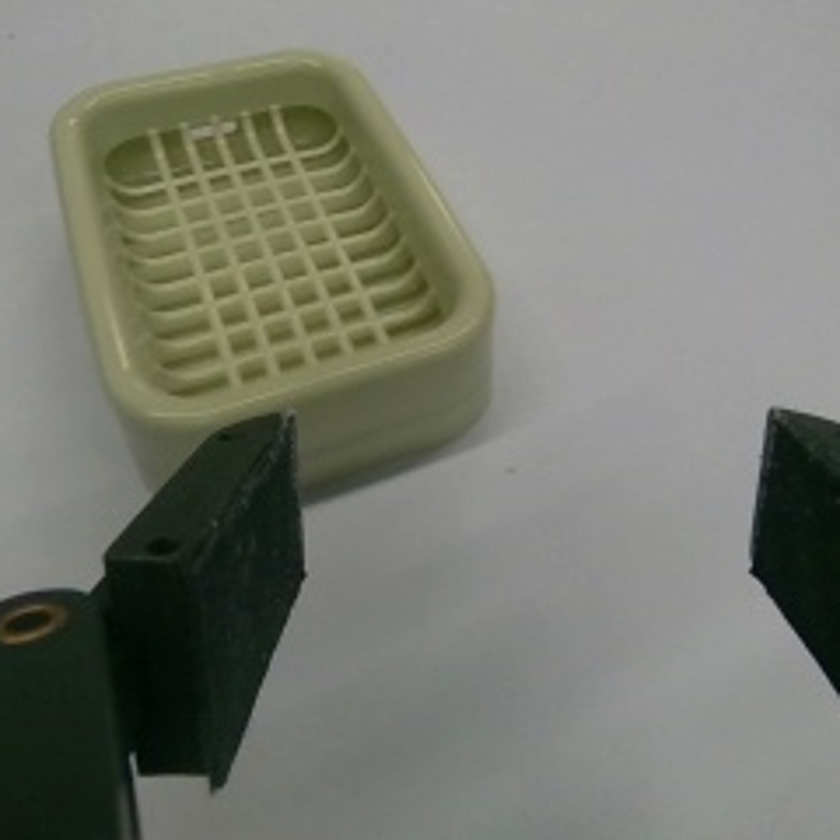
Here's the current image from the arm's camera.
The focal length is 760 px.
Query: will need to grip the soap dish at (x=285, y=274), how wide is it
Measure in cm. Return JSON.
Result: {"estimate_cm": 8.3}
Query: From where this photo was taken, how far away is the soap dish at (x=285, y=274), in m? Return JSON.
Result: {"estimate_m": 0.193}
